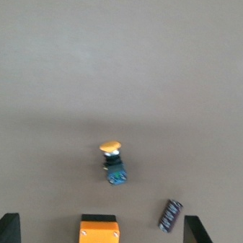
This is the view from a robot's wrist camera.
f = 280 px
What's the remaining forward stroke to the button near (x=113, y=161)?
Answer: approx. 36.6 cm
